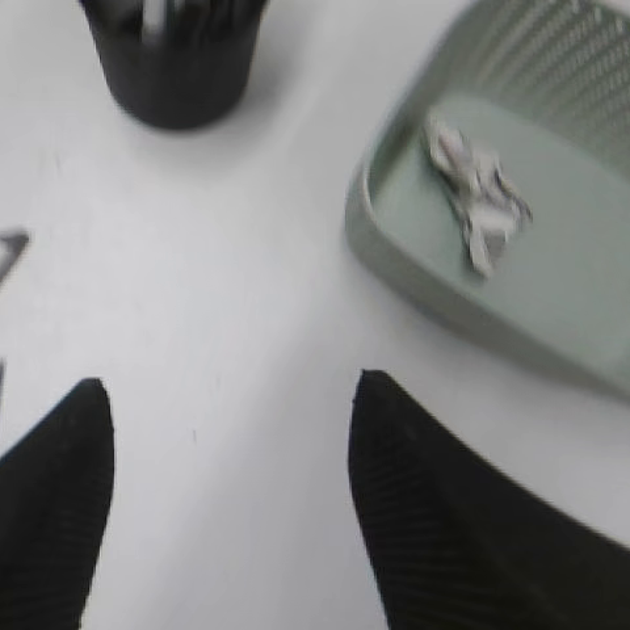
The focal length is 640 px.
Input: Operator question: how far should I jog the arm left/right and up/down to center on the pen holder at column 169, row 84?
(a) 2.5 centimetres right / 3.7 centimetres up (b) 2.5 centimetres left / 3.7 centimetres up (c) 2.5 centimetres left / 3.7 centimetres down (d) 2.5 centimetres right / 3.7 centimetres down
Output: (b)
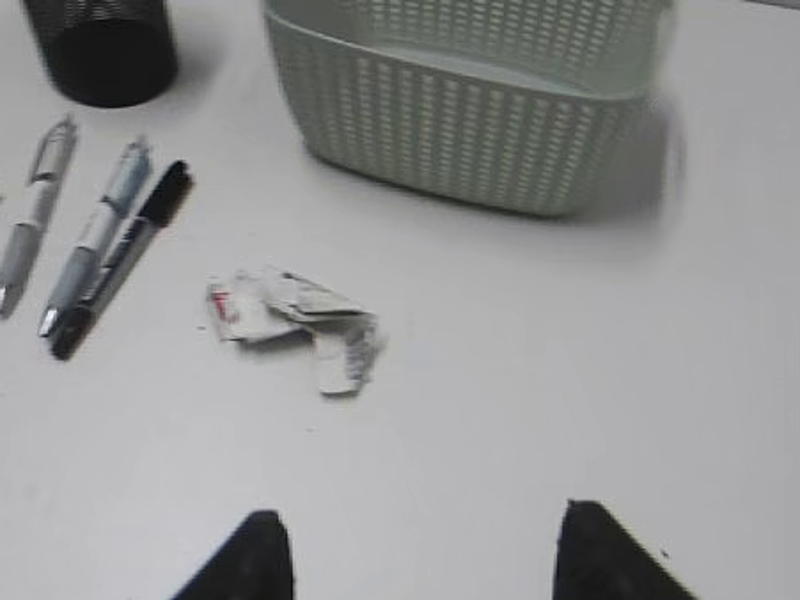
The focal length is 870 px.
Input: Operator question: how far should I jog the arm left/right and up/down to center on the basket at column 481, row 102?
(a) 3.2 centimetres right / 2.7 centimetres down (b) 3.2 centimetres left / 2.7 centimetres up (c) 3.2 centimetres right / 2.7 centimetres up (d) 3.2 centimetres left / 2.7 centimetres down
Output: (c)
